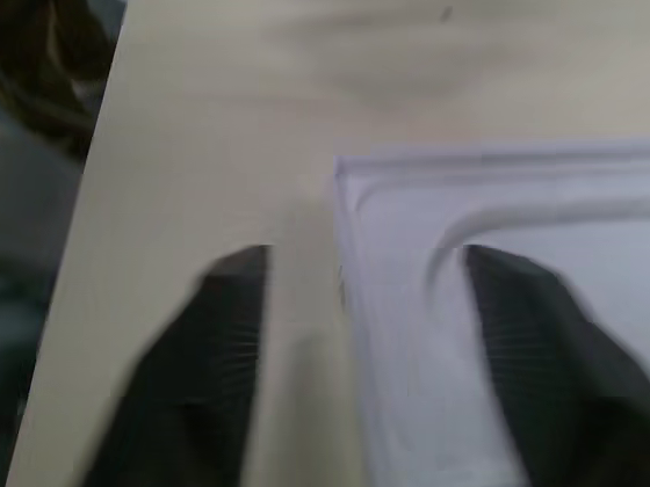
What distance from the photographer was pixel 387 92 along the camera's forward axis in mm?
170

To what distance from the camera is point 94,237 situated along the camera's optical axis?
0.136 meters

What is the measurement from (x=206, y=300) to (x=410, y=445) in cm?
5.0

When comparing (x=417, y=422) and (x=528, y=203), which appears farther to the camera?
(x=528, y=203)

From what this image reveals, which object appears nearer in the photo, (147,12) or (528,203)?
(528,203)

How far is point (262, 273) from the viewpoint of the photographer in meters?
0.088

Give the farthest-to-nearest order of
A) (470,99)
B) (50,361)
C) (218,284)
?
(470,99) → (50,361) → (218,284)

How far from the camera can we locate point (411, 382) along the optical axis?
9.8cm

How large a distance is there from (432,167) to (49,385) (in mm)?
119

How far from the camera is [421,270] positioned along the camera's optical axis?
0.383 feet

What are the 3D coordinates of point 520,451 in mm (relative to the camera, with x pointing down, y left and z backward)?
(34, -32, -75)

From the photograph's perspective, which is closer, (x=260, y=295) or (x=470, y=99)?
(x=260, y=295)

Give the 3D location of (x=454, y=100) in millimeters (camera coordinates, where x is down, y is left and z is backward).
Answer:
(-53, -48, -168)

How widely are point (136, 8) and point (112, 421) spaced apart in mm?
187

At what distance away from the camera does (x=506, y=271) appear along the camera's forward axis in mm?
82

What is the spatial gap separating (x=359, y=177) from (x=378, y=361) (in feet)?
0.192

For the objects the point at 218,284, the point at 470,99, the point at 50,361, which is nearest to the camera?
the point at 218,284

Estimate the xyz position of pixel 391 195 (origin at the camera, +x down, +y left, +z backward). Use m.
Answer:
(-0.014, -0.019, -0.132)

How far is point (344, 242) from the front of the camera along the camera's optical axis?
0.399ft

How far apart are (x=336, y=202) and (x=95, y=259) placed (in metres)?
0.071

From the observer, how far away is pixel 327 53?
18.2 centimetres

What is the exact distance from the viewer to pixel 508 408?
7.8 cm

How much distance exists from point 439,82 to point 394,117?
3.0 cm
